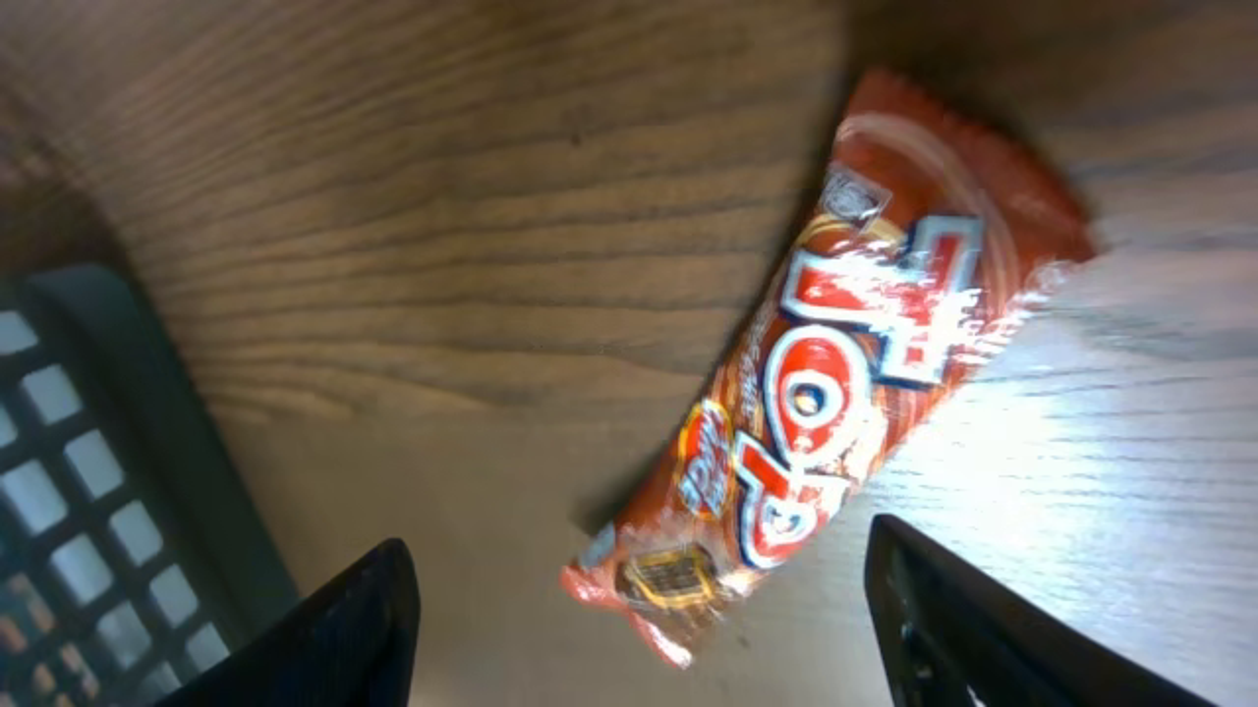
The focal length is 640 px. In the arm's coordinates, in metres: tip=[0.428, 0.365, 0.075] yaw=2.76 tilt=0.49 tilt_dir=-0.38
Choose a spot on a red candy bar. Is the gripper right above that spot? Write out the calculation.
Red candy bar: pixel (940, 242)
Going straight down, the gripper lands at: (752, 405)
Gap right in the image ~ 0.031 m
Gap up in the image ~ 0.041 m
Image right, in the arm's axes = (cos(yaw), sin(yaw)) = (cos(2.76), sin(2.76)) = (-0.928, 0.372)
Image up, in the arm's axes = (-sin(yaw), cos(yaw)) = (-0.372, -0.928)
Move = gap right * image right + gap up * image up = 0.031 * (-0.928, 0.372) + 0.041 * (-0.372, -0.928) = (-0.044, -0.027) m
Target = tip + move = (0.428, 0.365) + (-0.044, -0.027) = (0.384, 0.338) m
Length of the move = sqrt((-0.044)**2 + (-0.027)**2) = 0.052 m
Lined up (within 0.02 m)? 0.052 >= 0.02, so no
